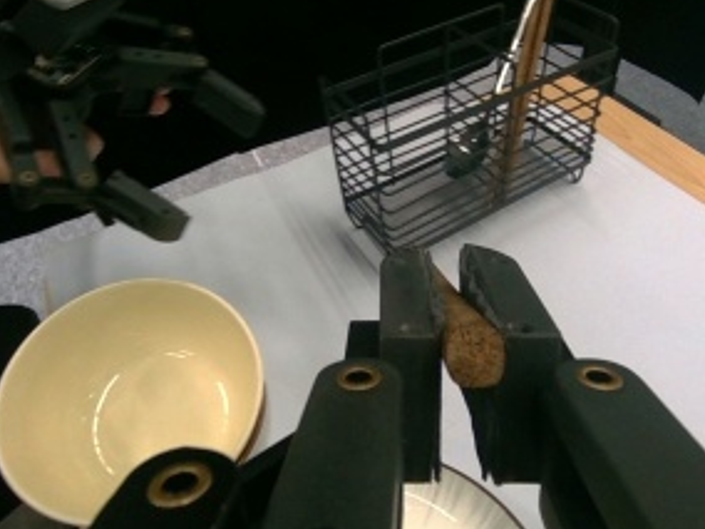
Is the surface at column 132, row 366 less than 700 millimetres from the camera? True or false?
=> True.
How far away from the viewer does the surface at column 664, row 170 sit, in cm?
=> Roughly 49 centimetres.
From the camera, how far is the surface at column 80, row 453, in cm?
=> Roughly 30 centimetres.
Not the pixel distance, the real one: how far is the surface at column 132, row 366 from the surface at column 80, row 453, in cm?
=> Roughly 5 centimetres.
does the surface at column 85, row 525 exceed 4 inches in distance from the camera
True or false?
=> True.
